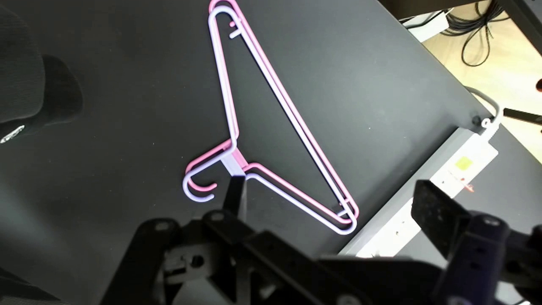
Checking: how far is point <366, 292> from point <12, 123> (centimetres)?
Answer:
Straight line: 32.2 cm.
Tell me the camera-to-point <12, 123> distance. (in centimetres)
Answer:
Point <12, 123> sits about 27.2 cm away.
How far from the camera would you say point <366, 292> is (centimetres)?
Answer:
The depth is 8.2 cm.
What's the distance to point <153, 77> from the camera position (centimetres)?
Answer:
Close to 43.0 cm.
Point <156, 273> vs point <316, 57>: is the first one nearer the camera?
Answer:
Yes
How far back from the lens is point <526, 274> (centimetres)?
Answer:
Maybe 11.3 cm.
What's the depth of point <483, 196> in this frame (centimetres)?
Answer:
Somewhere near 49.6 cm.
